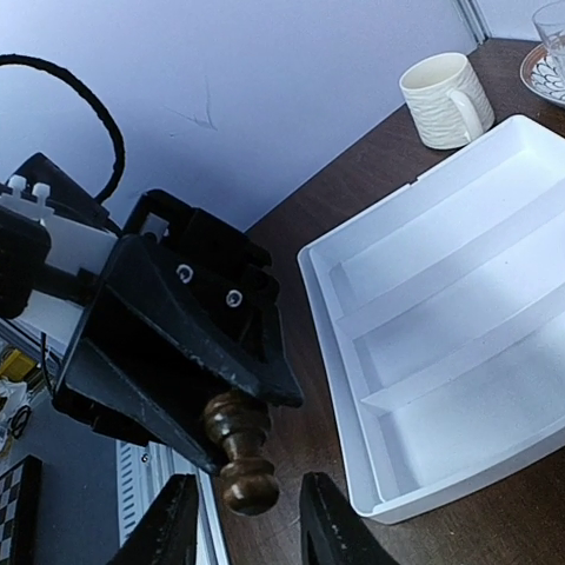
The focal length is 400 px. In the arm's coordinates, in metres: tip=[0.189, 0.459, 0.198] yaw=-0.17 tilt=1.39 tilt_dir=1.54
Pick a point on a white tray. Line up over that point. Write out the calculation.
White tray: at (463, 294)
Going straight down, the gripper lands at: (248, 493)
Offset right in the picture ≈ 0.089 m
Offset up in the picture ≈ 0.182 m
Picture right, in the arm's axes = (cos(yaw), sin(yaw)) = (cos(-0.17), sin(-0.17)) = (0.986, -0.169)
Picture up, in the arm's axes = (-sin(yaw), cos(yaw)) = (0.169, 0.986)
Move = offset right × picture right + offset up × picture up = 0.089 × (0.986, -0.169) + 0.182 × (0.169, 0.986) = (0.119, 0.164) m
Goal = tip + move = (0.189, 0.459) + (0.119, 0.164) = (0.308, 0.623) m
Length of the move = √(0.119² + 0.164²) = 0.203 m
Lined up before the move (within 0.02 m)? 0.203 ≥ 0.02, so no
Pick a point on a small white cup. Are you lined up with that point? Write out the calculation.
Small white cup: at (444, 94)
Going straight down, the gripper lands at: (248, 493)
Offset right in the picture ≈ 0.195 m
Offset up in the picture ≈ 0.364 m
Picture right, in the arm's axes = (cos(yaw), sin(yaw)) = (cos(-0.17), sin(-0.17)) = (0.986, -0.169)
Picture up, in the arm's axes = (-sin(yaw), cos(yaw)) = (0.169, 0.986)
Move = offset right × picture right + offset up × picture up = 0.195 × (0.986, -0.169) + 0.364 × (0.169, 0.986) = (0.254, 0.326) m
Goal = tip + move = (0.189, 0.459) + (0.254, 0.326) = (0.443, 0.785) m
Length of the move = √(0.254² + 0.326²) = 0.413 m
Lined up (within 0.02 m)? 0.413 ≥ 0.02, so no
